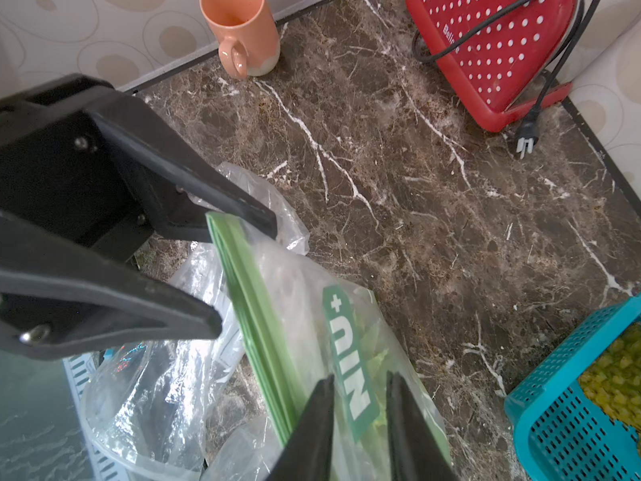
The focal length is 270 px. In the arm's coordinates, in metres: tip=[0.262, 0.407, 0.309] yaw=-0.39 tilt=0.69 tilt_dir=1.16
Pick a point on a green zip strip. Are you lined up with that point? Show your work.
Green zip strip: at (285, 395)
Going straight down, the gripper lands at: (356, 328)
Offset right in the picture ≈ -0.025 m
Offset up in the picture ≈ 0.001 m
Picture right, in the arm's axes = (cos(yaw), sin(yaw)) = (cos(-0.39), sin(-0.39)) = (0.925, -0.380)
Picture up, in the arm's axes = (-sin(yaw), cos(yaw)) = (0.380, 0.925)
Move = offset right * picture right + offset up * picture up = -0.025 * (0.925, -0.380) + 0.001 * (0.380, 0.925) = (-0.023, 0.010) m
New position = tip + move = (0.262, 0.407) + (-0.023, 0.010) = (0.239, 0.417) m
Length of the move = sqrt((-0.023)^2 + 0.010^2) = 0.025 m
Lined up (within 0.02 m)? 0.025 >= 0.02, so no
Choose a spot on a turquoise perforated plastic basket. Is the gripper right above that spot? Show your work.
Turquoise perforated plastic basket: at (573, 445)
Going straight down, the gripper lands at: (356, 328)
Offset right in the picture ≈ 0.288 m
Offset up in the picture ≈ -0.136 m
Picture right, in the arm's axes = (cos(yaw), sin(yaw)) = (cos(-0.39), sin(-0.39)) = (0.925, -0.380)
Picture up, in the arm's axes = (-sin(yaw), cos(yaw)) = (0.380, 0.925)
Move = offset right * picture right + offset up * picture up = 0.288 * (0.925, -0.380) + (-0.136) * (0.380, 0.925) = (0.215, -0.235) m
New position = tip + move = (0.262, 0.407) + (0.215, -0.235) = (0.477, 0.172) m
Length of the move = sqrt(0.215^2 + (-0.235)^2) = 0.319 m
Lined up (within 0.02 m)? 0.319 >= 0.02, so no
